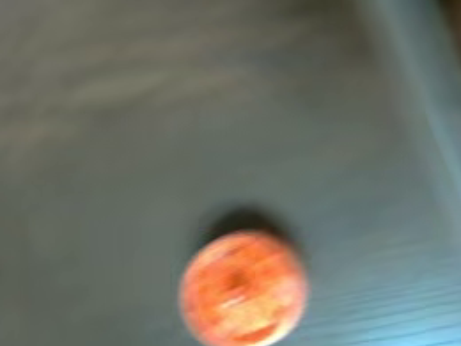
Tell me if the small orange wheel located at 243,291 would slide into a 30 millimetres opening without touching the sides. Yes or no?
Answer:
no
What's the z-distance of the small orange wheel located at 243,291 from the camera, in millimetres? Reply in plain English.
Answer:
Approximately 251 millimetres.
